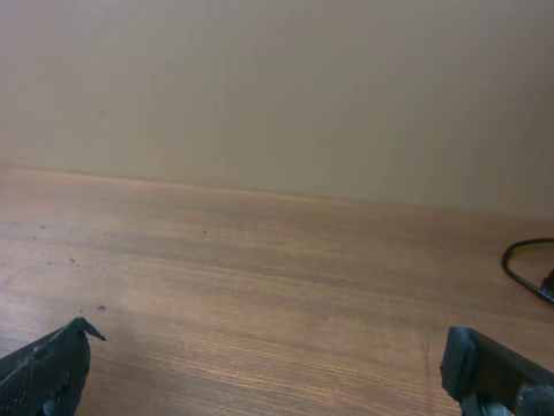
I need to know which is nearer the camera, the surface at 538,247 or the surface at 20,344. the surface at 20,344
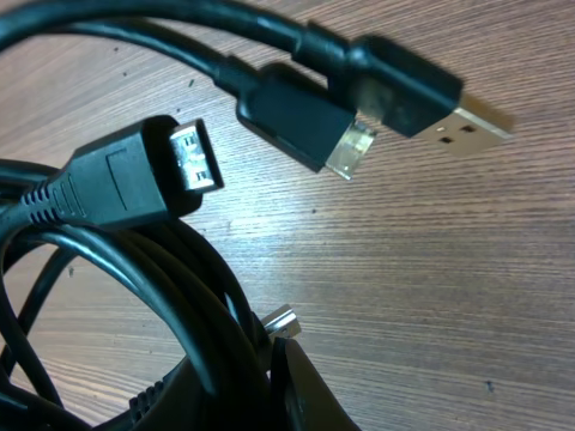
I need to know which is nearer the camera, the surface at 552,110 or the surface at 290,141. the surface at 290,141
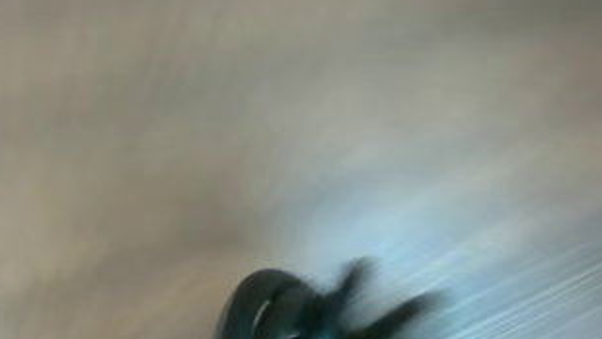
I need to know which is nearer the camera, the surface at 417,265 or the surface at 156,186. the surface at 156,186
